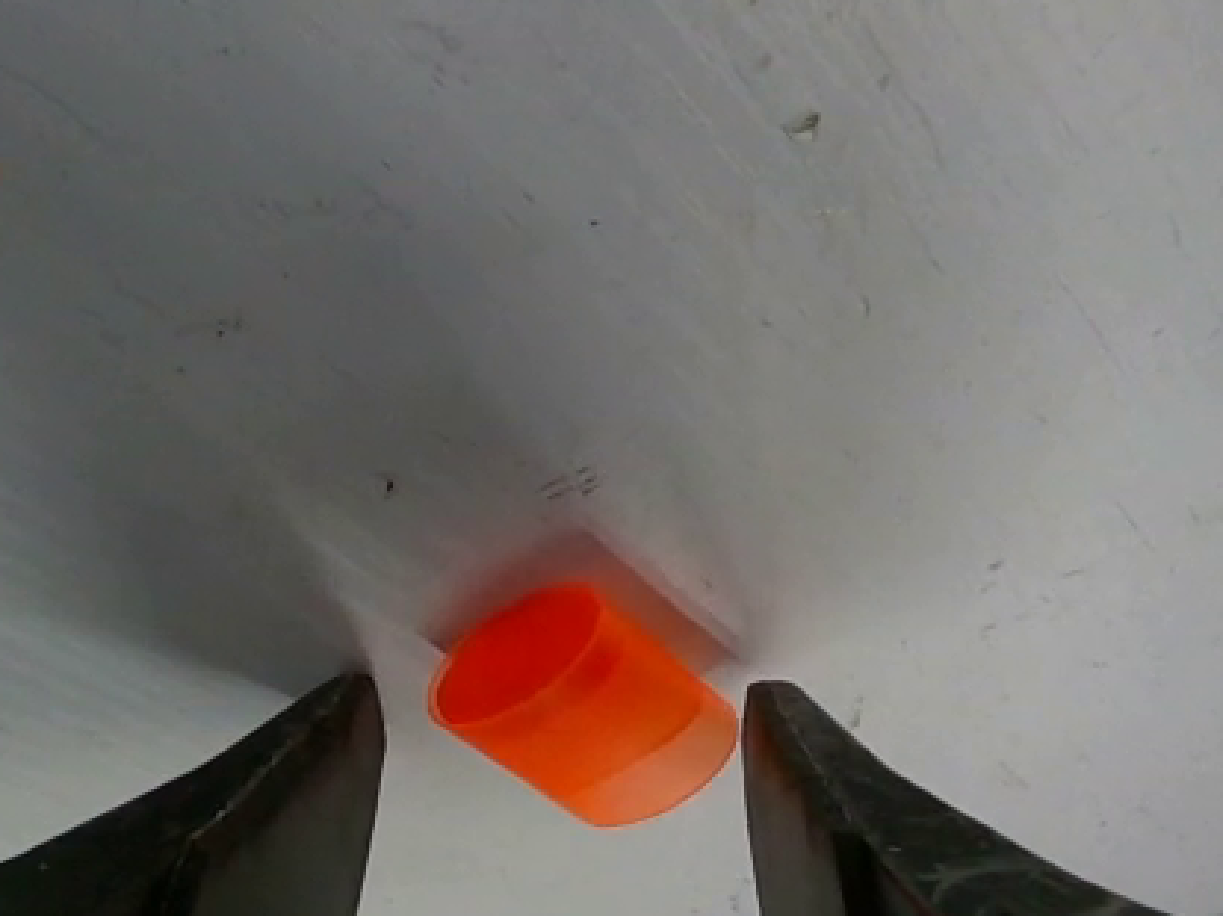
[request] How wide does the orange cap located at 562,687 measure?
(a) 2.3 cm
(b) 1.2 cm
[reply] a
[request] I'm curious how long the orange cap located at 562,687 is.
(a) 7.0 cm
(b) 3.4 cm
[reply] b
[request] Could you estimate how far the orange cap located at 562,687 is from the camera?
(a) 13.0 cm
(b) 67.6 cm
(c) 22.5 cm
(d) 39.0 cm
[reply] a
